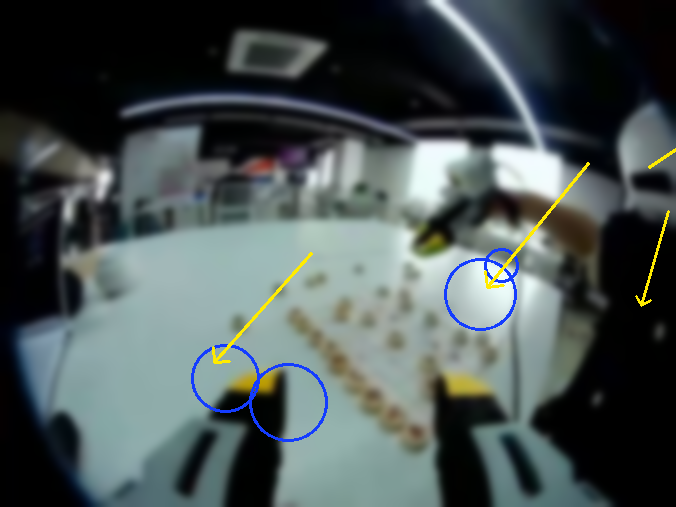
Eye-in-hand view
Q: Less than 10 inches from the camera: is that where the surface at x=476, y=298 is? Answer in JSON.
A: {"result": false}
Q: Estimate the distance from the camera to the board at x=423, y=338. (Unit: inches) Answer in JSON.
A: {"result_in": 12.3}
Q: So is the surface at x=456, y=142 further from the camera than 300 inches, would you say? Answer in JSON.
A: {"result": false}
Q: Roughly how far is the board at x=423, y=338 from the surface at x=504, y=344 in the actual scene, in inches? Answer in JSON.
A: {"result_in": 6.0}
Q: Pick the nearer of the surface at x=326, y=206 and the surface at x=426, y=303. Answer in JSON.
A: {"result": "surface at x=426, y=303"}
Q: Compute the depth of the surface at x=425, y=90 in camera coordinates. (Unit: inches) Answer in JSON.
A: {"result_in": 99.8}
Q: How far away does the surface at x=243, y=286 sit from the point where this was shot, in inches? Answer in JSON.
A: {"result_in": 15.7}
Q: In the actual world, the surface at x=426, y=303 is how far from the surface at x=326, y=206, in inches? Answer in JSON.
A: {"result_in": 103.2}
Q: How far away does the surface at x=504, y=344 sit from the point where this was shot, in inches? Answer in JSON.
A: {"result_in": 11.9}
